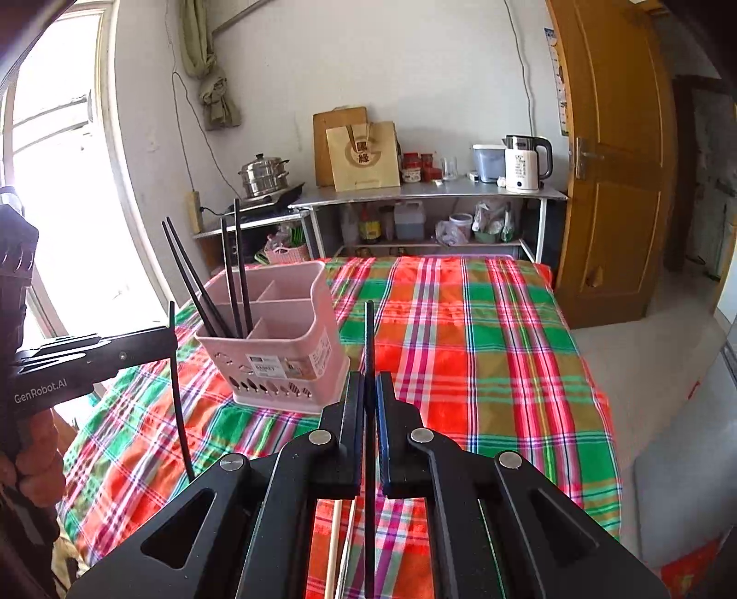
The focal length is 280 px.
point 399,366 depth (from camera) ... 34.4 centimeters.
camera depth of point 470,117 ... 115.1 centimeters.
point 400,425 z-depth ... 8.5 centimeters.
farther from lens, point 471,273 or point 558,136 ... Point 558,136.
point 348,478 / point 558,136 distance ... 175.8 centimeters.
point 348,478 depth from viewpoint ... 6.5 centimeters.
